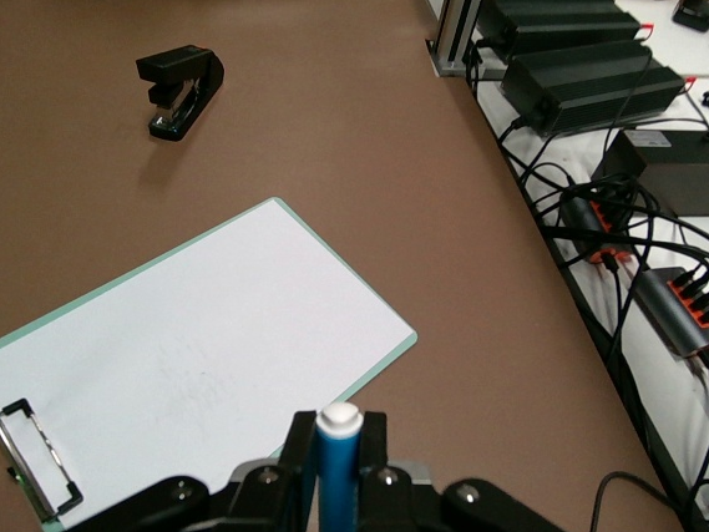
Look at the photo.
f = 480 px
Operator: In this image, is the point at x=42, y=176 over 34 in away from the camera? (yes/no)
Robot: No.
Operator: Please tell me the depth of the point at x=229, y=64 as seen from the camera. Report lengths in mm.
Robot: 662 mm.
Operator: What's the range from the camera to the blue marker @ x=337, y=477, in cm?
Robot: 14.2 cm.
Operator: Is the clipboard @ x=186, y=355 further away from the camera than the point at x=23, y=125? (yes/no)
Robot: No.
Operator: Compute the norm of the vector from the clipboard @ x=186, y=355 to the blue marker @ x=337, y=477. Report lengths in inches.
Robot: 11.8 in.
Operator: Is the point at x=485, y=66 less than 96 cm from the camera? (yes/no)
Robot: Yes.
